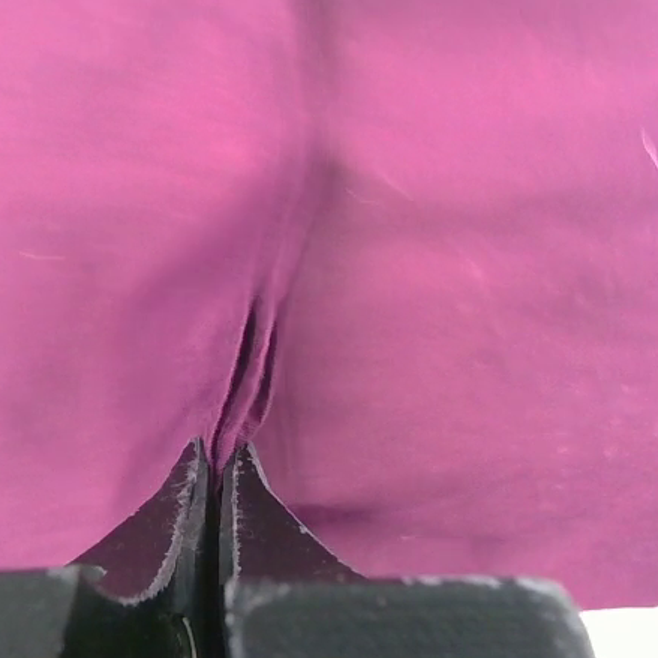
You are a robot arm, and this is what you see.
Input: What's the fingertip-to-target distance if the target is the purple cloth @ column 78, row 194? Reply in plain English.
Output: 8.9 centimetres in a straight line.
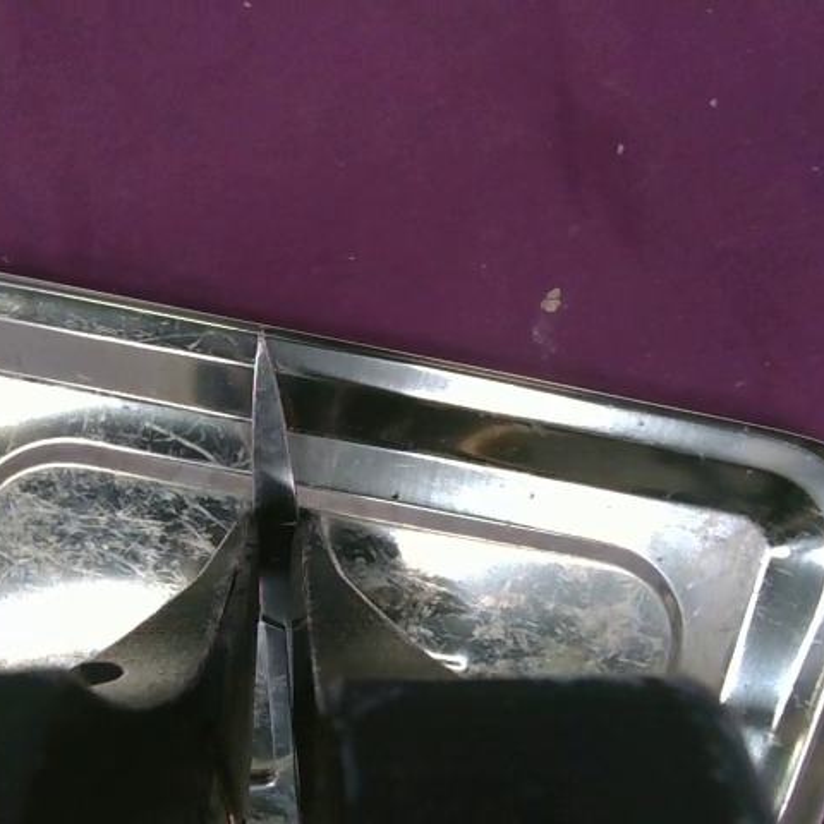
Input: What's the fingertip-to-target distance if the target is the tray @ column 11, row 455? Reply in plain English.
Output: 6.2 centimetres in a straight line.
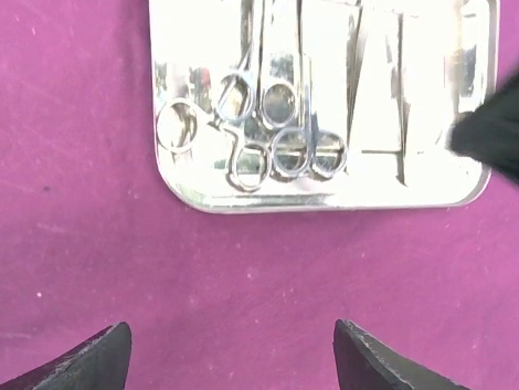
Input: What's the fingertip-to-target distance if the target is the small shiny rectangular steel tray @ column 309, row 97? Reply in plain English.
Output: 17.0 centimetres in a straight line.
